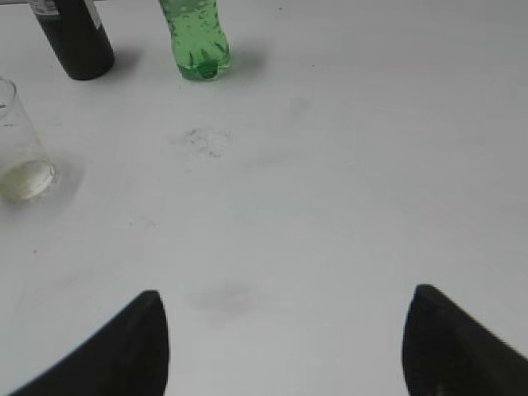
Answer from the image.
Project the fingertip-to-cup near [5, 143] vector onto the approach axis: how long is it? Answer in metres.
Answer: ~0.310 m
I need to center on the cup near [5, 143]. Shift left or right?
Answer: Left
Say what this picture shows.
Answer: A pale, mostly empty tabletop has a clear glass, a black cylindrical object and a green translucent object near its upper left, with two dark gripper fingers at the bottom.
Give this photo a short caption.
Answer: Gripper over a mostly bare table
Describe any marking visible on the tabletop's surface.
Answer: faint dark smudges
